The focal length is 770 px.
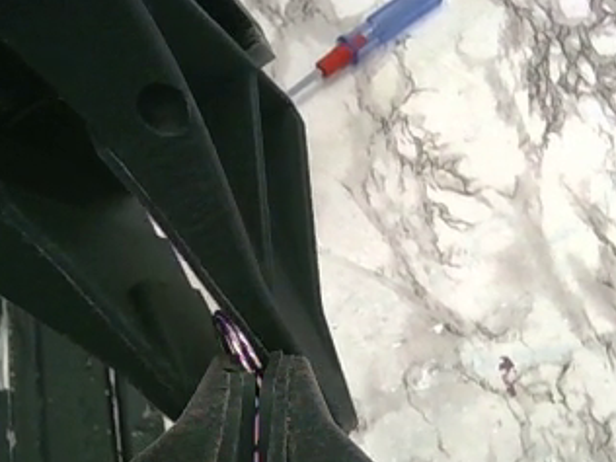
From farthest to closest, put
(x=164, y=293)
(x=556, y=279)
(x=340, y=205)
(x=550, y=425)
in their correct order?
1. (x=340, y=205)
2. (x=556, y=279)
3. (x=550, y=425)
4. (x=164, y=293)

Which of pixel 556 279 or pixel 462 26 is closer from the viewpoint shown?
pixel 556 279

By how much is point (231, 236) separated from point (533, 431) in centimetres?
35.1

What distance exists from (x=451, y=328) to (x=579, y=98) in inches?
7.99

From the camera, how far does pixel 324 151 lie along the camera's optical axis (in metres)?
0.544

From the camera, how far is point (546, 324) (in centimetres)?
46.9

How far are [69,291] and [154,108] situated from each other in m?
0.039

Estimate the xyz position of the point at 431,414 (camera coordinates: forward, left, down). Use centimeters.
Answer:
(44.6, -7.3, 10.8)

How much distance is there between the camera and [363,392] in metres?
0.455

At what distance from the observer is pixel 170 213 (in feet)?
0.440

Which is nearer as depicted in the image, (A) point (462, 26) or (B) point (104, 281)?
(B) point (104, 281)

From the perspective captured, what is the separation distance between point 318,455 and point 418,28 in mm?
541

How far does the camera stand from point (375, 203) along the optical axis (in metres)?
0.520

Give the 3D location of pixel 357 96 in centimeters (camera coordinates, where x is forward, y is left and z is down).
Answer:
(56.6, -3.6, -9.8)

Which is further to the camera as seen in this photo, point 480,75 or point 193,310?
point 480,75

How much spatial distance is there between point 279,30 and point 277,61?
3.2cm

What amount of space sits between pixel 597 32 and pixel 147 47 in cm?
53.4

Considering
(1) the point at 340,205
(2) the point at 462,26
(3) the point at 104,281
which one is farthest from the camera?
(2) the point at 462,26

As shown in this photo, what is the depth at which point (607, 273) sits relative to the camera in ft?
1.582

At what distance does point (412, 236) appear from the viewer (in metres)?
0.505

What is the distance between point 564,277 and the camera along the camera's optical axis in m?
0.483

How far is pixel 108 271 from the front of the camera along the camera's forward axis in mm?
149

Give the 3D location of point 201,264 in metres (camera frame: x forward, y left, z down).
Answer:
(0.139, 0.019, 0.006)
